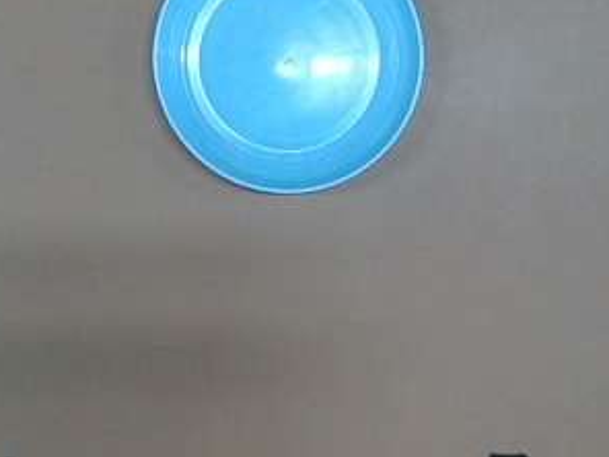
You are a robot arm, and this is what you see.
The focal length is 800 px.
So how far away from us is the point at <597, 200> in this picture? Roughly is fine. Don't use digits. six hundred eight millimetres
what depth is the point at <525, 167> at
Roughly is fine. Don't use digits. six hundred six millimetres
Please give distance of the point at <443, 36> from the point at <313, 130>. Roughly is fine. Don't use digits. one hundred twenty-two millimetres
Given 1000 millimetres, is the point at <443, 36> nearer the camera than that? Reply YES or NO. YES
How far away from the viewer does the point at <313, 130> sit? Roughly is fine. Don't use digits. five hundred ninety-six millimetres
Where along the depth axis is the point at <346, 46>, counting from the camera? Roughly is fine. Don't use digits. five hundred ninety millimetres
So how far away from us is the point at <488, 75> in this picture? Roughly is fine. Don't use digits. five hundred ninety-eight millimetres
